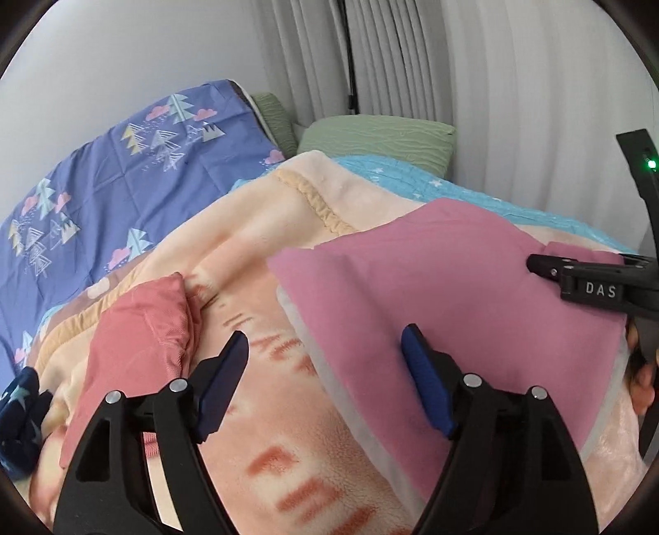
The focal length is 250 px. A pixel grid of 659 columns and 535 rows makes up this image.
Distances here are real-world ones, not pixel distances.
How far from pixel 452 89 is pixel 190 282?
2.659 ft

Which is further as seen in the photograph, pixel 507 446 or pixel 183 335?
pixel 183 335

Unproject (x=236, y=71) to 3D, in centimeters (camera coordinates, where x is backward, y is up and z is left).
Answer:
(-84.2, 89.5, 41.2)

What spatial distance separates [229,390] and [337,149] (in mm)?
745

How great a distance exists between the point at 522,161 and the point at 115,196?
120.4cm

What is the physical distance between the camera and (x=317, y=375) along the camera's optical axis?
16.0cm

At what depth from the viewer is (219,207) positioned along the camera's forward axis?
1.188 feet

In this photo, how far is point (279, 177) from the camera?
0.401 meters

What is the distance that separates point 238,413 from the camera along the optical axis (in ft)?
0.473

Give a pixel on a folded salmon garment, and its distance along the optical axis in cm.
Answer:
[140,329], 23.8 cm

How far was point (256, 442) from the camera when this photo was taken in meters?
0.122

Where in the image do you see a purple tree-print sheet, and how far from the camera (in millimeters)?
(123,176), 561 millimeters

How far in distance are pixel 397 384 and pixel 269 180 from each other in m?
0.378

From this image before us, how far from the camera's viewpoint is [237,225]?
0.352 metres

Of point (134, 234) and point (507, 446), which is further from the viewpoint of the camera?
point (134, 234)

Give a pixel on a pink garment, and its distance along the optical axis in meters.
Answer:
(452, 287), 0.146 meters

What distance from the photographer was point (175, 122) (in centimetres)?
63.8

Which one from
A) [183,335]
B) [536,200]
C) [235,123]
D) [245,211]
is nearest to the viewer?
[183,335]

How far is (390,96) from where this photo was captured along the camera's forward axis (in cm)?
67.0

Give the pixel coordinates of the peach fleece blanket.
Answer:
[255, 230]

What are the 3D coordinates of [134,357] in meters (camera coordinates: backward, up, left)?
(-0.204, -0.098, 0.209)
